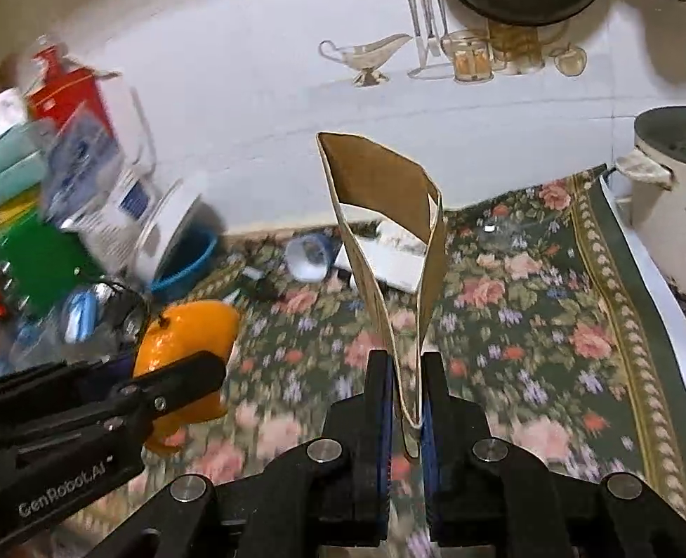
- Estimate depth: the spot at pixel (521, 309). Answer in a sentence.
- The z-distance from the camera to the spot at pixel (521, 309) is 47.1 centimetres.
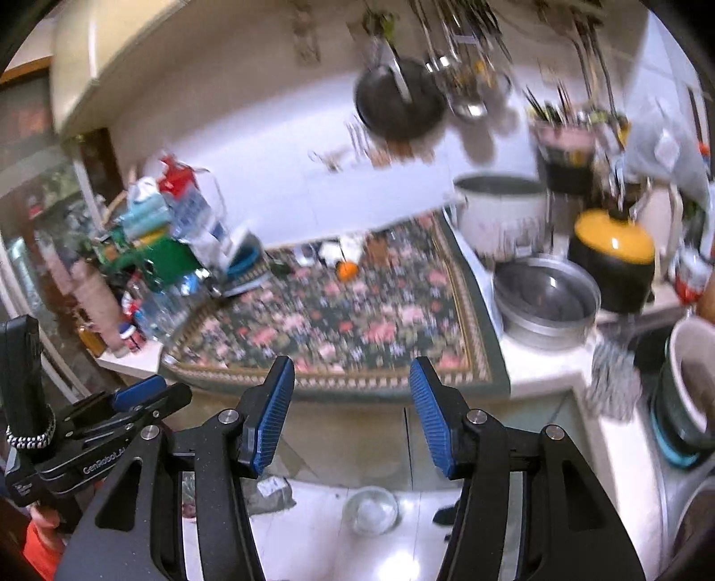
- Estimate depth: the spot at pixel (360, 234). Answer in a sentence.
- The z-distance from the camera to the spot at pixel (360, 234) is 82.0 centimetres.
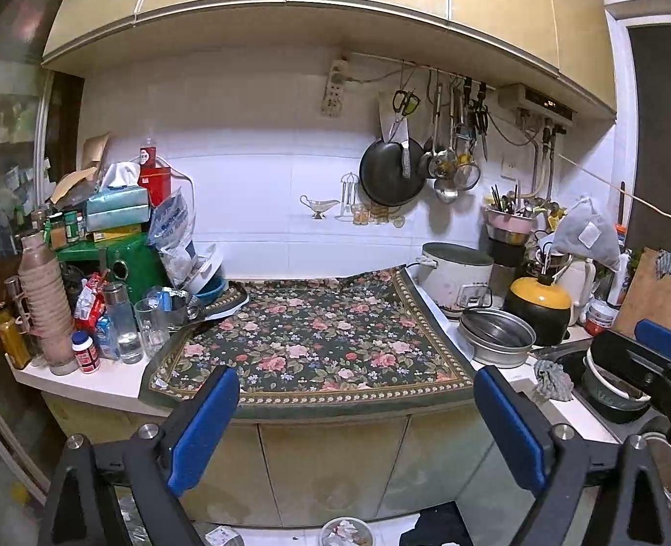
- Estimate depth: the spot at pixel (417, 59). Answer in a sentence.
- The z-distance from the camera to the spot at pixel (417, 59) is 75.4 centimetres.
